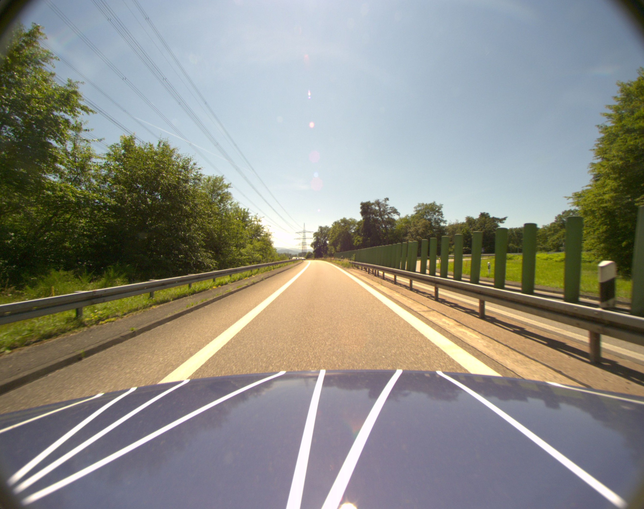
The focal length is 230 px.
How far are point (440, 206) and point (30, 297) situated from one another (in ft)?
250

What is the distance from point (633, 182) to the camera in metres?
14.9

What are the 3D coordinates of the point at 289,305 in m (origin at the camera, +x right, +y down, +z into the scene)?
(-1.12, 1.60, 7.49)

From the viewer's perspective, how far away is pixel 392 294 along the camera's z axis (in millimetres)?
8851

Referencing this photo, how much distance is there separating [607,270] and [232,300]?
111ft

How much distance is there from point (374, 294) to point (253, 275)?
374 inches

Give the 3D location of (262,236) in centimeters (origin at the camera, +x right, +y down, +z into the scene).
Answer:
(-1081, -361, 4002)

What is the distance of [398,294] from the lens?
8.94 m

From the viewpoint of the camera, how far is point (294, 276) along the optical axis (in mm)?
17510

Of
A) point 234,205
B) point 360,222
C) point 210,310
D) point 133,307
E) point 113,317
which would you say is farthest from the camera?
point 360,222

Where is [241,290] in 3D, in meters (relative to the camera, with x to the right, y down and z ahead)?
(-3.79, 1.57, 10.51)

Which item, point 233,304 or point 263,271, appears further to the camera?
point 263,271

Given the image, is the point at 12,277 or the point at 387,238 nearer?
the point at 12,277

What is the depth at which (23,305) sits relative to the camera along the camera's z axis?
722cm

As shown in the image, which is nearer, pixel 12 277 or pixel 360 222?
pixel 12 277

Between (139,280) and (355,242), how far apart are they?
54290 mm

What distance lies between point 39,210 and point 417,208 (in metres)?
74.8

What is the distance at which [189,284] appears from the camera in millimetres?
8158

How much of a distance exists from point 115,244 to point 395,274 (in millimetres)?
15675

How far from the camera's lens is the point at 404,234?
61441mm

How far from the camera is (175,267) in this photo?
1549 cm

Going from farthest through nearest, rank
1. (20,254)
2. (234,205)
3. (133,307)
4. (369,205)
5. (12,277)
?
(369,205)
(234,205)
(20,254)
(12,277)
(133,307)

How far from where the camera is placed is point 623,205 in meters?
17.6
